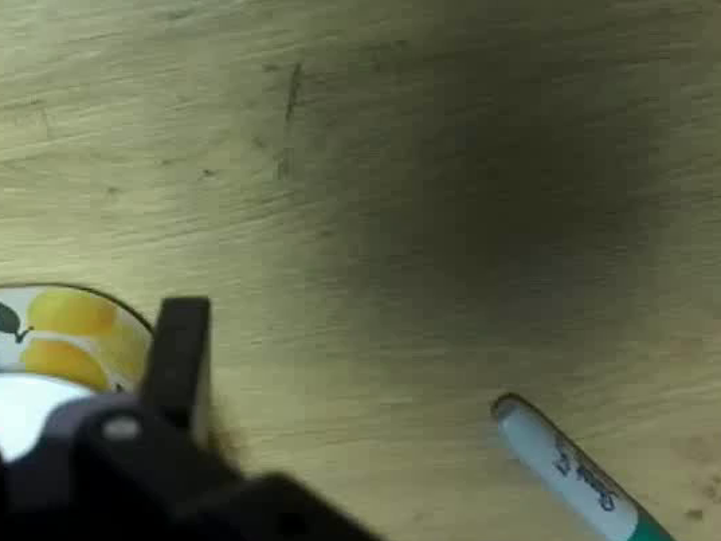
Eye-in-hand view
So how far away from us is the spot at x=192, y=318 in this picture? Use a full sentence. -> The camera sees the spot at x=192, y=318 at a depth of 14.8 centimetres.
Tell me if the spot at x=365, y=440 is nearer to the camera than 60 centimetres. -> Yes
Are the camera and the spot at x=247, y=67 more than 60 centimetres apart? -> No
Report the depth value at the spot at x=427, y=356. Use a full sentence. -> From the look of it, the spot at x=427, y=356 is 39.8 centimetres from the camera.
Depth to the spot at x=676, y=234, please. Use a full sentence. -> In this image, the depth of the spot at x=676, y=234 is roughly 37.5 centimetres.
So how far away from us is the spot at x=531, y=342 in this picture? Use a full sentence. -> In camera coordinates, the spot at x=531, y=342 has a depth of 39.7 centimetres.
